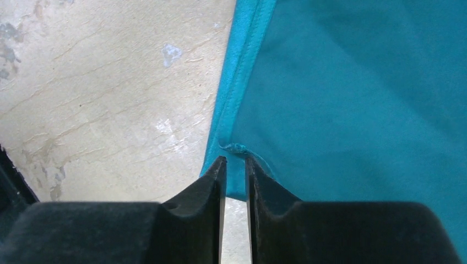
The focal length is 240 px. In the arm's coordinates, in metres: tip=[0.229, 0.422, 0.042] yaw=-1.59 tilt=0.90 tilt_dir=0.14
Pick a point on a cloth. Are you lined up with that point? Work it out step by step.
Cloth: pixel (341, 106)
Going straight down, the gripper lands at: (242, 156)
Offset right in the picture ≈ 0.067 m
Offset up in the picture ≈ 0.035 m
Picture right, in the arm's axes = (cos(yaw), sin(yaw)) = (cos(-1.59), sin(-1.59)) = (-0.019, -1.000)
Picture up, in the arm's axes = (-sin(yaw), cos(yaw)) = (1.000, -0.019)
Move = offset right × picture right + offset up × picture up = 0.067 × (-0.019, -1.000) + 0.035 × (1.000, -0.019) = (0.034, -0.068) m
Goal = tip + move = (0.229, 0.422) + (0.034, -0.068) = (0.263, 0.354) m
Length of the move = √(0.034² + (-0.068)²) = 0.076 m
Lined up (within 0.02 m)? 0.076 ≥ 0.02, so no
